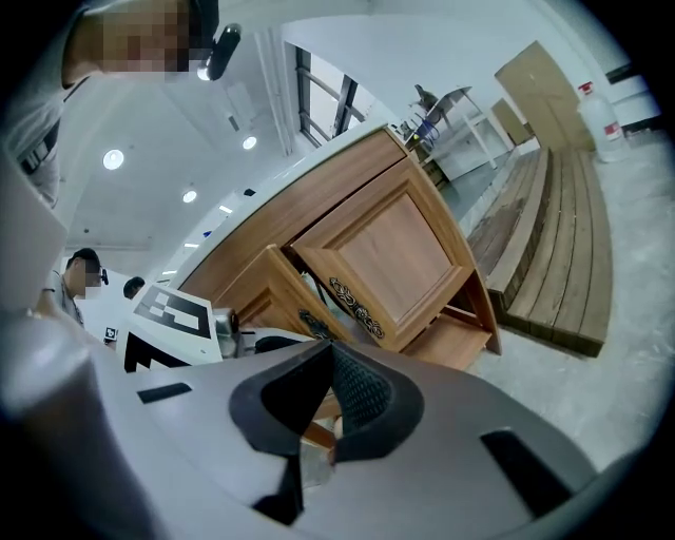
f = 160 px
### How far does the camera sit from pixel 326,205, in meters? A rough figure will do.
0.24 m.

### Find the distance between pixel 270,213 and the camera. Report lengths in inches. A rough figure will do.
9 in.

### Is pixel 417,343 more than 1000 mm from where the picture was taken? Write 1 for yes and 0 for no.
0

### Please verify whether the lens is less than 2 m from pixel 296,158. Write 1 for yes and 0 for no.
0

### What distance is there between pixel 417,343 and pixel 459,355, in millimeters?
173 mm.

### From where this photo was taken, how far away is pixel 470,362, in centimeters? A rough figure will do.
33 cm.

